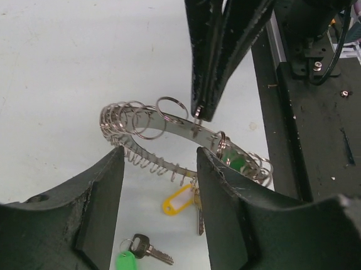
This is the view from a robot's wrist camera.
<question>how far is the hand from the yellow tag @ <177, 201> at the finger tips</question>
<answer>6.7 in.</answer>
